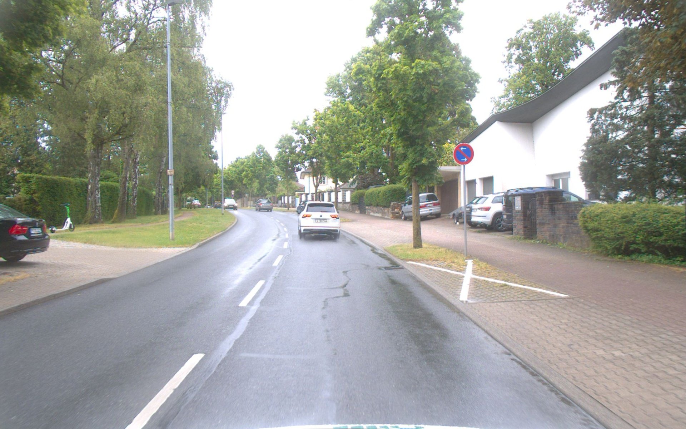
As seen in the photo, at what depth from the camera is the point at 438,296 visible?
989cm

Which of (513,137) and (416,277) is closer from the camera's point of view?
(416,277)

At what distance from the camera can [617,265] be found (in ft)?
42.2

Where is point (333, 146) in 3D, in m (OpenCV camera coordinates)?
(-1.12, -4.70, 44.02)

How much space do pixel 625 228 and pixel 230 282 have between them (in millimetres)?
9770

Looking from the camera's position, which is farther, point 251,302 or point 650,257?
point 650,257

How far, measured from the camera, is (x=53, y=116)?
2549 centimetres

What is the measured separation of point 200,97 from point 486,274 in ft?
72.4

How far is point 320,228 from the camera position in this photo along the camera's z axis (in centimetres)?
2496

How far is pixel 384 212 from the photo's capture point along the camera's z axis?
48015 mm

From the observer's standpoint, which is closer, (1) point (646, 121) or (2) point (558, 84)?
(1) point (646, 121)

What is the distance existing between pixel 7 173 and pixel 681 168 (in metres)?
53.3

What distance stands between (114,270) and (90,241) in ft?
26.2

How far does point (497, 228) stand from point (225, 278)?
17148 millimetres

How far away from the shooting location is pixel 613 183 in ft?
54.3

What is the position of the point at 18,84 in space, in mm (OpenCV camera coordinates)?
(-6354, -2325, 11101)

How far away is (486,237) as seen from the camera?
21.9 metres

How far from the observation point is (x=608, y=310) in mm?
8044

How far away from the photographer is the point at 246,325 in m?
7.35

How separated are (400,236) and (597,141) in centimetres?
933

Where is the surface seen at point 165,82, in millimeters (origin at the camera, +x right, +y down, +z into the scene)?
(-8340, -5588, 26329)

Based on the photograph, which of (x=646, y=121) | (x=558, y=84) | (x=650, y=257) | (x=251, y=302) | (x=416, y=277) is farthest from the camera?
(x=558, y=84)

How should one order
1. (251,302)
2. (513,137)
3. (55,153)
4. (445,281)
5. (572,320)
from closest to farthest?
(572,320) → (251,302) → (445,281) → (513,137) → (55,153)
